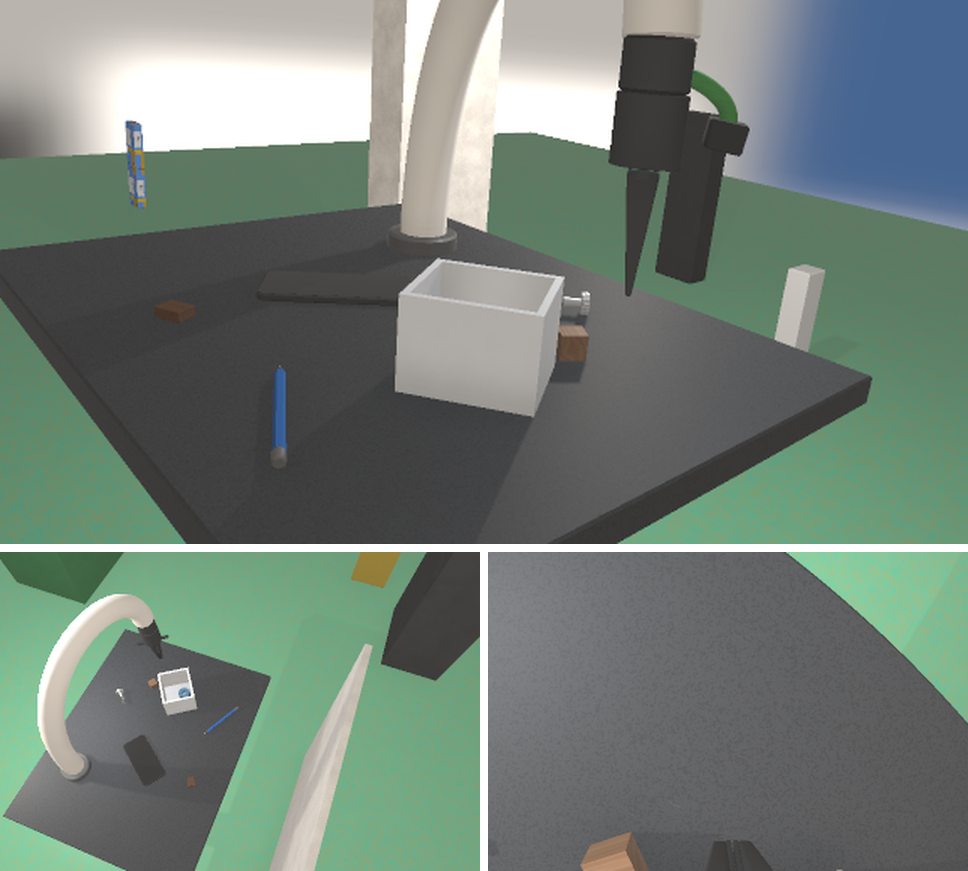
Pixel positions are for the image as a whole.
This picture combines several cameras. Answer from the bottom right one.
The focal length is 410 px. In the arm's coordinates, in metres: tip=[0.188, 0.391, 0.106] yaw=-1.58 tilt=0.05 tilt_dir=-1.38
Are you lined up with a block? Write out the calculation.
Block: at (616, 868)
Where the gripper would land: (712, 779)
Error right in the image: about -0.049 m
Error up in the image: about -0.039 m
Image right, in the arm's axes = (cos(yaw), sin(yaw)) = (cos(-1.58), sin(-1.58)) = (-0.009, -1.000)
Image up, in the arm's axes = (-sin(yaw), cos(yaw)) = (1.000, -0.009)
Move = error right * image right + error up * image up = -0.049 * (-0.009, -1.000) + (-0.039) * (1.000, -0.009) = (-0.039, 0.049) m
Goal = tip + move = (0.188, 0.391) + (-0.039, 0.049) = (0.149, 0.440) m
Length of the move = sqrt((-0.039)^2 + 0.049^2) = 0.063 m
Lined up (within 0.02 m)? 0.063 >= 0.02, so no
